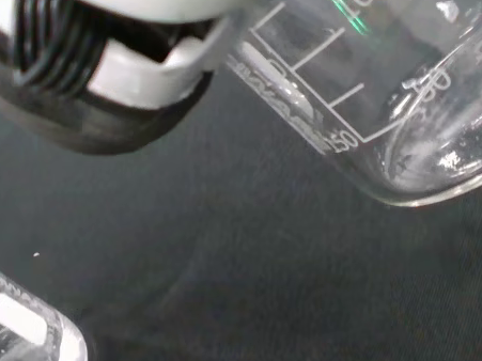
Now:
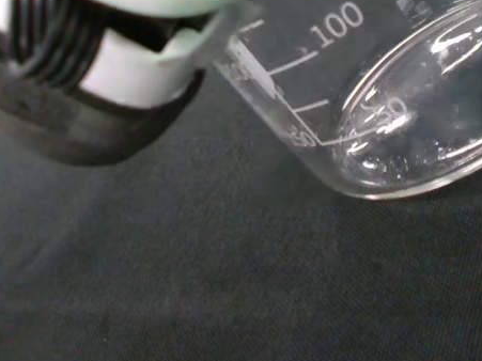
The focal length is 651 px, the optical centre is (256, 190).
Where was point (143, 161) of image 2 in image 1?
[269, 213]
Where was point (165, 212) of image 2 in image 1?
[297, 271]
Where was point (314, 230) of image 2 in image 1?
[460, 322]
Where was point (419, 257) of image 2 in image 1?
out of view
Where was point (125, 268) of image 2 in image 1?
[261, 323]
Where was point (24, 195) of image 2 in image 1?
[144, 225]
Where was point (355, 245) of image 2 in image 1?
out of view
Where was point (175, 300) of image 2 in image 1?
out of view
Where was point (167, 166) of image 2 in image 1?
[295, 222]
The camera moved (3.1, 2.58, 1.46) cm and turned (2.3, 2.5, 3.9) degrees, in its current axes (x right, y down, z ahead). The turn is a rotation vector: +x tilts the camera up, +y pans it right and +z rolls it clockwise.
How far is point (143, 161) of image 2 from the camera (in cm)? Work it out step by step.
In image 1: (269, 213)
Lens distortion: small
Corrected for the turn = (269, 213) rotated by (-2.3, -2.5, -3.9) degrees = (243, 239)
Shift in x = 243 − 143 = 100 px
Pixels from centre = 243 − 256 = -13 px
Depth = (focal length × move right − pixels from centre × move ahead) / shift = (651 × 3.1 − (-13) × 1.46) / 100 = (2018.1 − (-18.98)) / 100 = 2037.08 / 100 = 20.4 cm
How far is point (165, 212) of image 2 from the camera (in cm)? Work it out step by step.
In image 1: (297, 271)
Lens distortion: small
Corrected for the turn = (297, 271) rotated by (-2.3, -2.5, -3.9) degrees = (275, 295)
Shift in x = 275 − 165 = 110 px
Pixels from centre = 275 − 256 = 19 px
Depth = (focal length × move right − pixels from centre × move ahead) / shift = (651 × 3.1 − 19 × 1.46) / 110 = (2018.1 − 27.74) / 110 = 1990.36 / 110 = 18.1 cm
